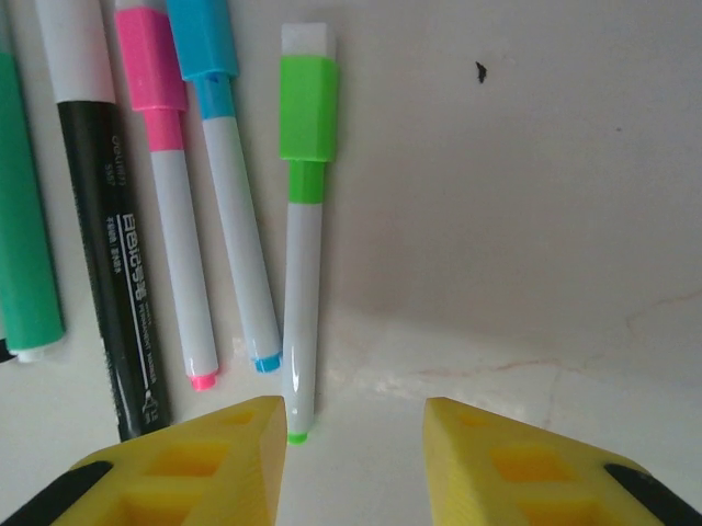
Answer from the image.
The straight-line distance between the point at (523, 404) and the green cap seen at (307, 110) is 9.5 cm.
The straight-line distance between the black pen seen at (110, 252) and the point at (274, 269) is 4.8 cm.
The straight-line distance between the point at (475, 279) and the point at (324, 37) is 7.0 cm.
